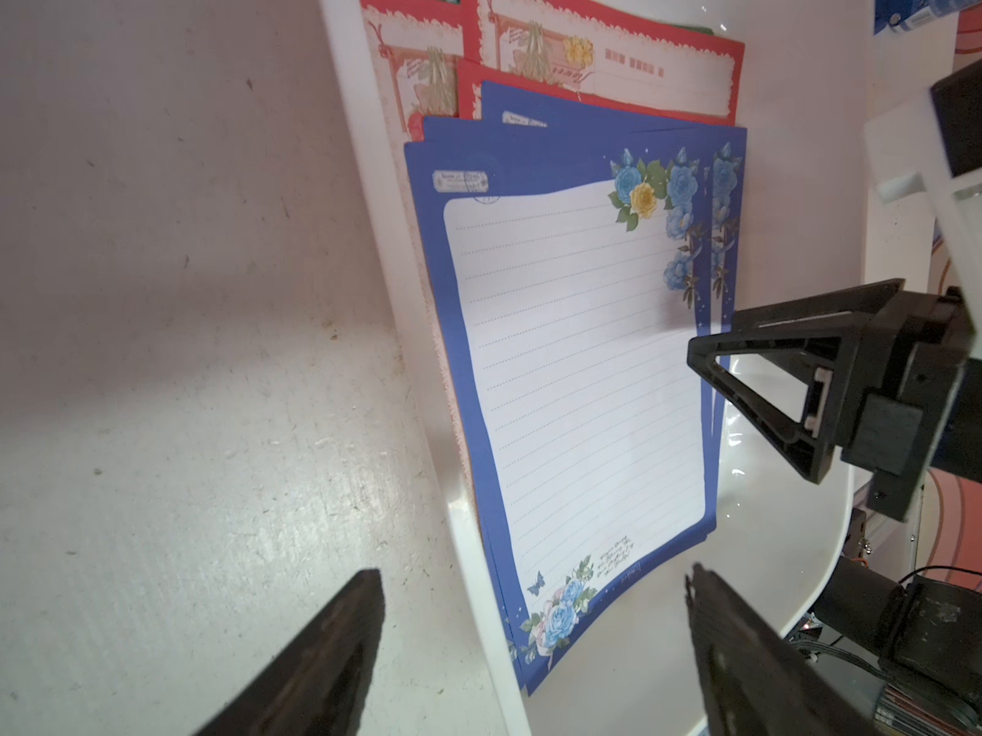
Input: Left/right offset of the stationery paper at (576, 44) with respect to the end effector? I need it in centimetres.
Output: right by 2.1 cm
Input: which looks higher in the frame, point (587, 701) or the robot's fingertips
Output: the robot's fingertips
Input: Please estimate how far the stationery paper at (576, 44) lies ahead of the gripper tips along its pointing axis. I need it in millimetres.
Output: 168 mm
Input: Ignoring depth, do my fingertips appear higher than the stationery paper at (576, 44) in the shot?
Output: no
